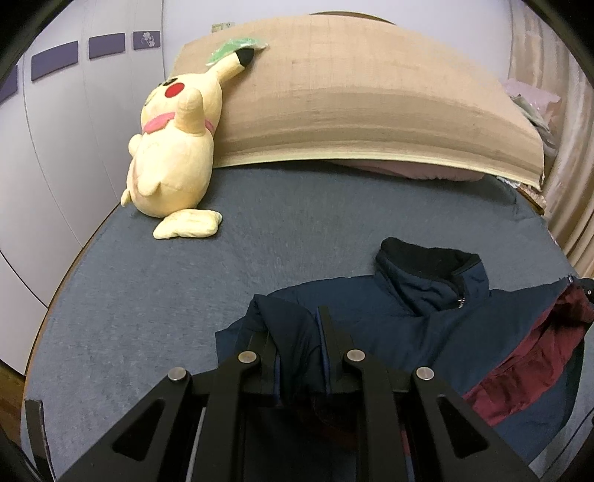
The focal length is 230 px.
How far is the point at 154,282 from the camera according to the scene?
254 millimetres

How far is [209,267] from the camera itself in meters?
0.28

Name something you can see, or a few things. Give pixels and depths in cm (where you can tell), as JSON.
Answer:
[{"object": "grey bed", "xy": [149, 297], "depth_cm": 23.9}, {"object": "navy jacket", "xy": [408, 326]}]

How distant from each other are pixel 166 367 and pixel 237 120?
428mm

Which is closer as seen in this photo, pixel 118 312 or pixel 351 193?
pixel 118 312

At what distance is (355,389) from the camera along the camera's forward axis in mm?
64

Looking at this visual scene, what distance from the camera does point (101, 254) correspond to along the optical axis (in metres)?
0.28

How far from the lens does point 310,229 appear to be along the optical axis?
333mm

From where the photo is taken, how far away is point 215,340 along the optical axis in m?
0.21

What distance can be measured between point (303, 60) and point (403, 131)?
23.5 cm

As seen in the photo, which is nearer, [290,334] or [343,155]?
[290,334]

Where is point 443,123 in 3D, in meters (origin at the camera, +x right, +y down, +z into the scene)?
(0.292, -0.259, 0.324)

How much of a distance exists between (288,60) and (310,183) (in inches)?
10.26

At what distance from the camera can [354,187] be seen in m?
0.43

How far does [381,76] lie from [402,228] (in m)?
0.29

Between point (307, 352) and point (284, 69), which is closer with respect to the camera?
point (307, 352)

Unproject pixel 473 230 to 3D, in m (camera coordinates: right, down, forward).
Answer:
(0.376, -0.051, 0.371)

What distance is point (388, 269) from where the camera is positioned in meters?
0.24
